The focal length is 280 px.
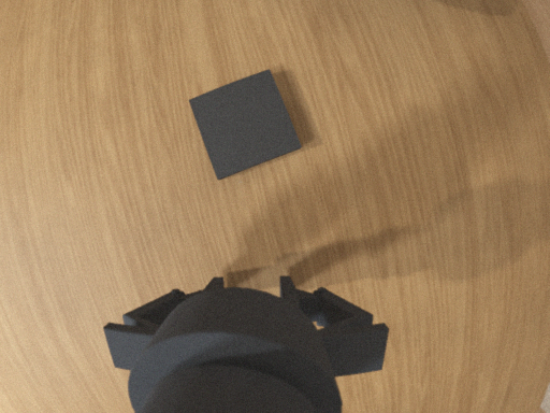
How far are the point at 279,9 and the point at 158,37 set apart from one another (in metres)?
0.09

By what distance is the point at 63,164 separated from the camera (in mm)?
160

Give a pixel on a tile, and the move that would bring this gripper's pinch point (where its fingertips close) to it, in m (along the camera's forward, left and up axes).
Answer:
(244, 124), offset (-0.011, 0.003, 0.097)

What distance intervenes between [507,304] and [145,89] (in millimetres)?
349

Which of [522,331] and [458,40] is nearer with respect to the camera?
[458,40]

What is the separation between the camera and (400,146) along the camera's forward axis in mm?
167

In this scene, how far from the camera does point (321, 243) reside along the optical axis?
0.558 feet

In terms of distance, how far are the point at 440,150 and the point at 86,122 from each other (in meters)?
0.25

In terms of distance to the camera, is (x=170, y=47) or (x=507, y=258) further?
(x=507, y=258)

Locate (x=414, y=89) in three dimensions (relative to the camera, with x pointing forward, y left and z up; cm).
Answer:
(16.5, -9.8, 8.2)

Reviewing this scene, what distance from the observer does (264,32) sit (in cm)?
15.9

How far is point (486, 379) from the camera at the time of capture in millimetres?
188

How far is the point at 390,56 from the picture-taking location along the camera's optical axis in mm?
163

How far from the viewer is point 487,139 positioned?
169 millimetres

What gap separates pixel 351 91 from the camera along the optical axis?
0.16m

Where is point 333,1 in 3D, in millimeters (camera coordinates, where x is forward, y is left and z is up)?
(158, -42, 148)

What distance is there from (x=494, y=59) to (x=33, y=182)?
15.83 inches
